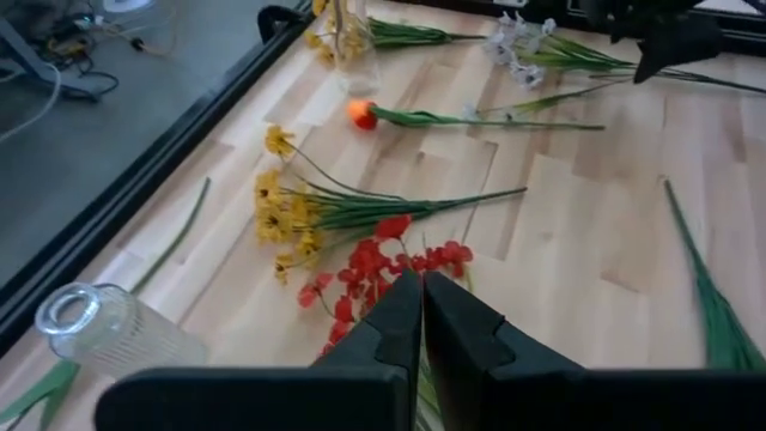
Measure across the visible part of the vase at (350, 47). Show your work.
Real size ≈ 4.9 cm
Edge pixels: (334, 50), (372, 44)
Size in the image = √((372 - 334)² + (50 - 44)²) = 38 px
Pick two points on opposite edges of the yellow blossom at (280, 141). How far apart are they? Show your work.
Real size ≈ 3.2 cm
Edge pixels: (267, 135), (293, 148)
Size in the image = √((293 - 267)² + (148 - 135)²) = 29 px
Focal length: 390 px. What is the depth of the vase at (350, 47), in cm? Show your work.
Depth = focal length · real size / size in the image = 390 · 4.9 / 38 = 50.3 cm
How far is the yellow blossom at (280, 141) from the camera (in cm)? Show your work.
Depth = focal length · real size / size in the image = 390 · 3.2 / 29 = 43.0 cm
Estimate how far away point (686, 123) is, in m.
0.470
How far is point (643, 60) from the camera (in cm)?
44.4
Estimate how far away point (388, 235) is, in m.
0.319
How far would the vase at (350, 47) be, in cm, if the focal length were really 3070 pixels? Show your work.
Depth = focal length · real size / size in the image = 3070 · 4.9 / 38 = 395.9 cm
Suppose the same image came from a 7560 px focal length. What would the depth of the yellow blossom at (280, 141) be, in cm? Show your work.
Depth = focal length · real size / size in the image = 7560 · 3.2 / 29 = 834.2 cm
